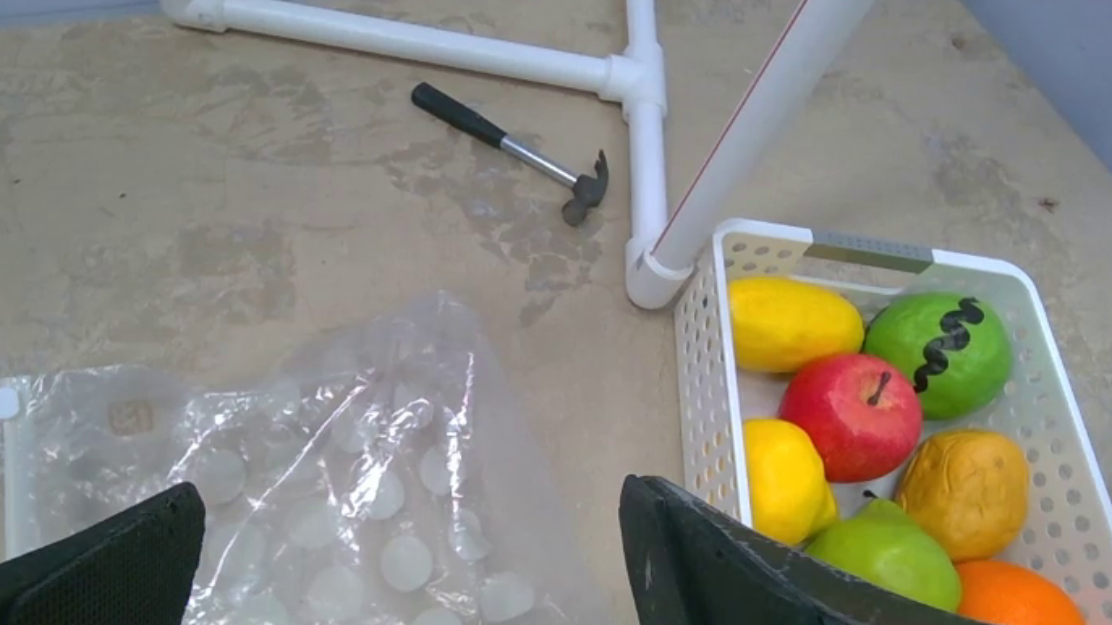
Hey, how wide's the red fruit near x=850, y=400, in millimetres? about 68 mm
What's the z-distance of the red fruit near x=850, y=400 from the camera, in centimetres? about 39.2 cm
